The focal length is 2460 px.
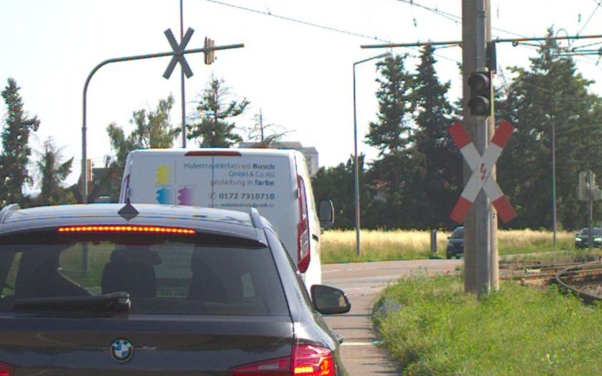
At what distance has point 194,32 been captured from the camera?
5978 centimetres

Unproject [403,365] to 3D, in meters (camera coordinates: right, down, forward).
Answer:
(0.92, 1.59, 22.28)

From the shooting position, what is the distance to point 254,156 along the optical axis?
22.4 metres

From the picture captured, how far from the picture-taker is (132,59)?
60085 mm

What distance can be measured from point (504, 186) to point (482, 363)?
39.3ft

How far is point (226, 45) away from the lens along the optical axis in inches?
2333

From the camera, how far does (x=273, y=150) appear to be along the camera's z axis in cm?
2243

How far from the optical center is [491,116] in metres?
33.7

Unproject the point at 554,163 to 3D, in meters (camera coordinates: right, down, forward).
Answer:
(3.07, -0.30, 30.04)

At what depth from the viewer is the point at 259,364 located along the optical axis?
907 centimetres

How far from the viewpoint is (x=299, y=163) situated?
73.6 ft

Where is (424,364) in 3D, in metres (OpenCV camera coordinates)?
(1.08, 1.53, 21.54)

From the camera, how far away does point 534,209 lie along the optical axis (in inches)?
1176
